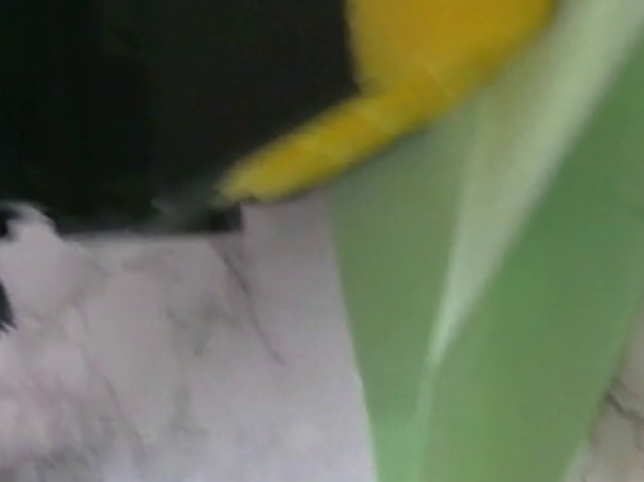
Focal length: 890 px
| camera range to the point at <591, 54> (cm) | 14.6 |
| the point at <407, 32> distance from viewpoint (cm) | 12.7 |
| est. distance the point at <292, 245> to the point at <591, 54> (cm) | 8.7 |
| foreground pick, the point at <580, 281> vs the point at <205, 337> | point at <580, 281> |
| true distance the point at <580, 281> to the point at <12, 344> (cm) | 24.3 |
